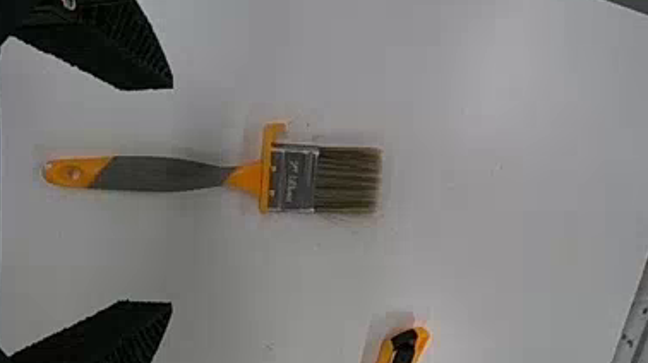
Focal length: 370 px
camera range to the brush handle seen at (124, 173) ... 0.239m.
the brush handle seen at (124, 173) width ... 0.023m.
